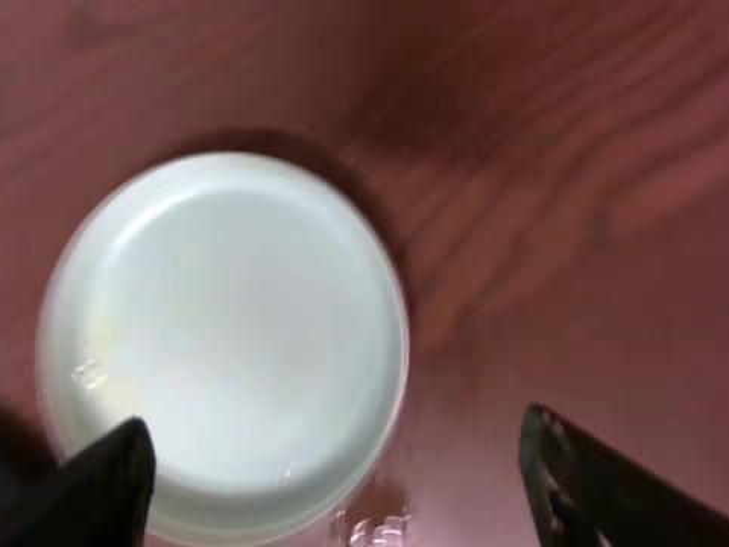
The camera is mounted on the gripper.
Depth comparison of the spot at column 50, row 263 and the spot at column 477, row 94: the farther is the spot at column 50, row 263.
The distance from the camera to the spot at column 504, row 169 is 23.0 centimeters.
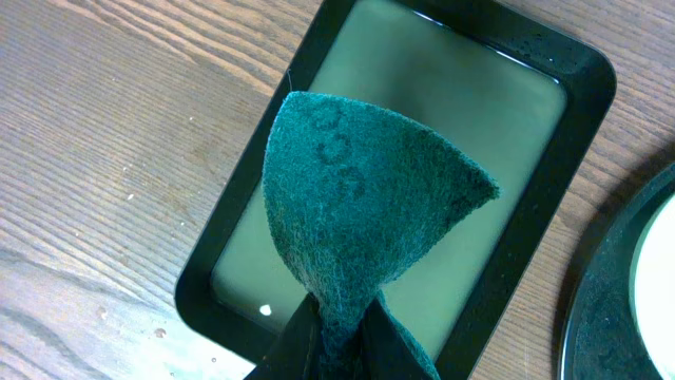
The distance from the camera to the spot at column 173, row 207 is 25.5 centimeters.
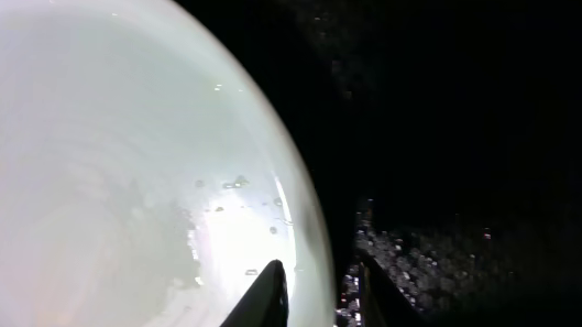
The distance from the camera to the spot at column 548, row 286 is 10.4 centimeters.
